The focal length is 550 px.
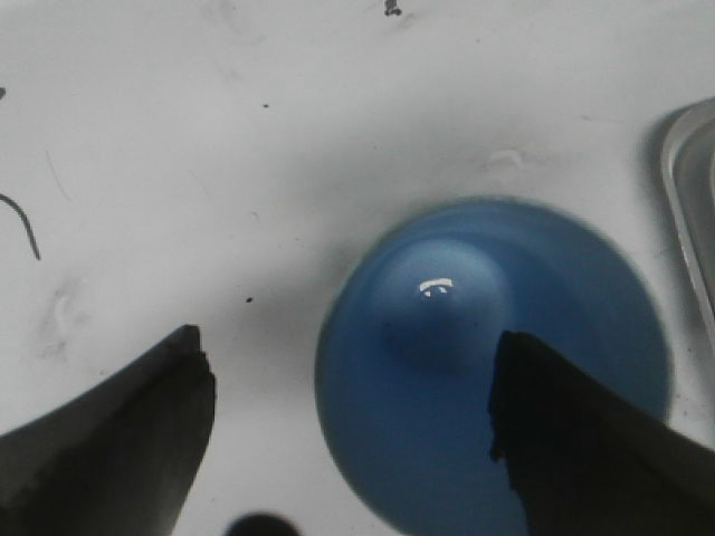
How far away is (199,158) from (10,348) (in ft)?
0.321

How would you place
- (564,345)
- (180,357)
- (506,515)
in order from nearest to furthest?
(180,357), (506,515), (564,345)

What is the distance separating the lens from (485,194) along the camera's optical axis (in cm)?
19.9

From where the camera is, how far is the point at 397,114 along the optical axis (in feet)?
0.654

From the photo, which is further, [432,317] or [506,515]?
[432,317]

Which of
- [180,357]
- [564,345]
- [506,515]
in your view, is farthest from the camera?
[564,345]

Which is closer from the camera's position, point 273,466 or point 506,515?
point 506,515

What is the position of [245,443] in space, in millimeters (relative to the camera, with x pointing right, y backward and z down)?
(-41, -200, 73)

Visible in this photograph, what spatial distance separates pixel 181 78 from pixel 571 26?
0.465 ft

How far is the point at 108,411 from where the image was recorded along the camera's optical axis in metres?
0.081

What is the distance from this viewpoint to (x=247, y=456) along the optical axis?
200mm

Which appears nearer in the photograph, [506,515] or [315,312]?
[506,515]

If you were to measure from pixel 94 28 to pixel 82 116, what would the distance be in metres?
0.032

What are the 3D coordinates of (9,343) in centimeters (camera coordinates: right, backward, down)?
(-12.7, -20.1, 3.7)

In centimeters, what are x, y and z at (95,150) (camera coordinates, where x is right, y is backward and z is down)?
(-9.6, -20.1, -3.4)

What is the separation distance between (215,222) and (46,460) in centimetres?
13.8

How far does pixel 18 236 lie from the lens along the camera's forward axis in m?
0.201

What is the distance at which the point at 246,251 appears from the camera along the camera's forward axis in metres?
0.200

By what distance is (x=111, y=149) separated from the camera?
0.201m

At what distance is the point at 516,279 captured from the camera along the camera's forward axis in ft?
0.638

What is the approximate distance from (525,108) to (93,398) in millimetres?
168

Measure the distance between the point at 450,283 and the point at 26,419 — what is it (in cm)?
16.2

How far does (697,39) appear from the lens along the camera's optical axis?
196 millimetres
